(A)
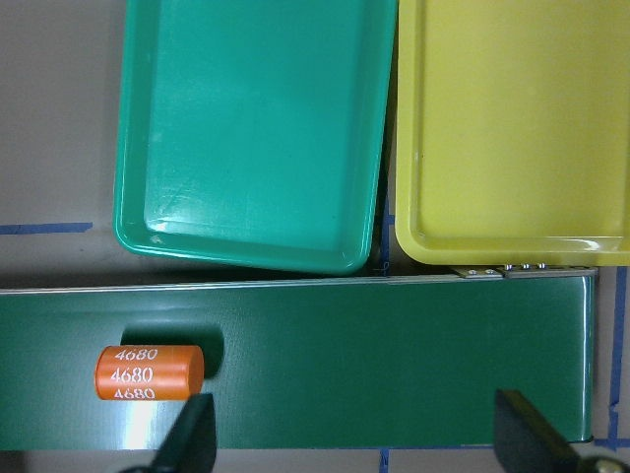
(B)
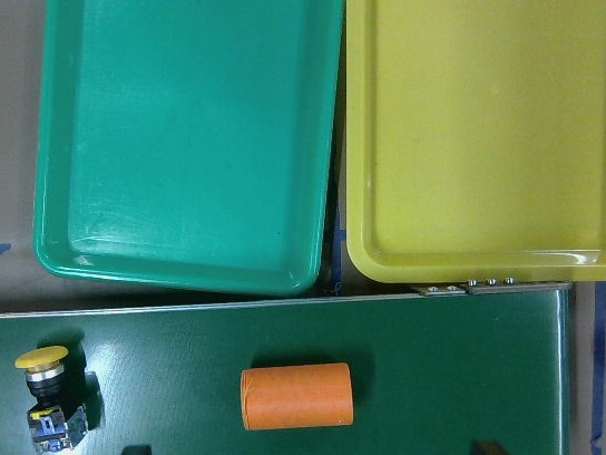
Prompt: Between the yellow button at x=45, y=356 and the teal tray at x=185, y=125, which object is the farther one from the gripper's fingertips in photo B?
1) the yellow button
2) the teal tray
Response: 2

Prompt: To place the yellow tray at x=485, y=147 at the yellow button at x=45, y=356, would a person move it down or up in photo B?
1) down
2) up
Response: 1

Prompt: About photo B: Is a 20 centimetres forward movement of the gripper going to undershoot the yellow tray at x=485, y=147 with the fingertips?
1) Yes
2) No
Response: 1

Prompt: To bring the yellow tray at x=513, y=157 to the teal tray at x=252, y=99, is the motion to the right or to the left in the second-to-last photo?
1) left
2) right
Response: 1

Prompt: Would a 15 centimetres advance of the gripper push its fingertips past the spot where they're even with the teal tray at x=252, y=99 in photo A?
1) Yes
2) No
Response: 2

